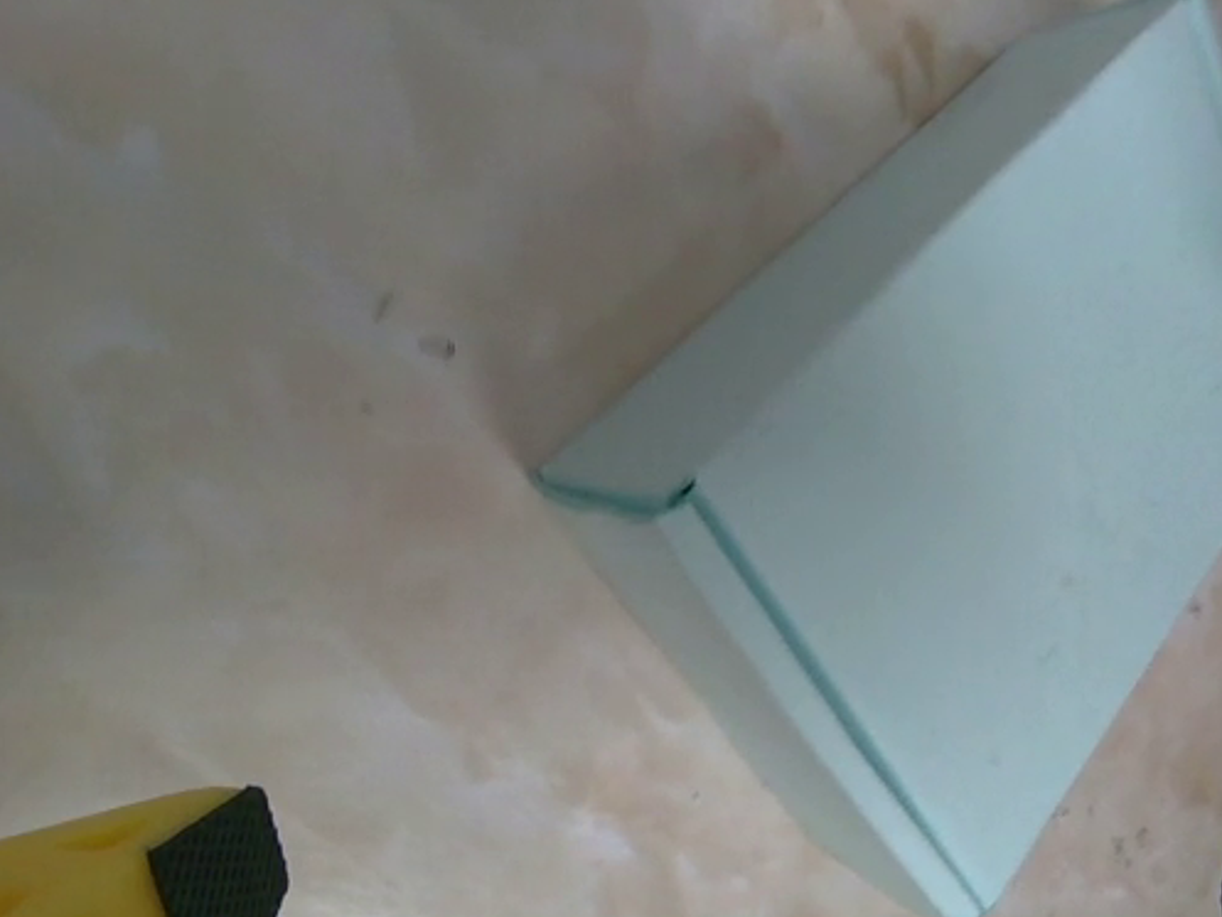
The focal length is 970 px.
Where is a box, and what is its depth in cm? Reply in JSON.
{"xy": [957, 483], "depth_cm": 15.4}
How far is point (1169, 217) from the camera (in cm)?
18.4
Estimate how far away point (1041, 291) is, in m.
0.163
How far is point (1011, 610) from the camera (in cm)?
16.5
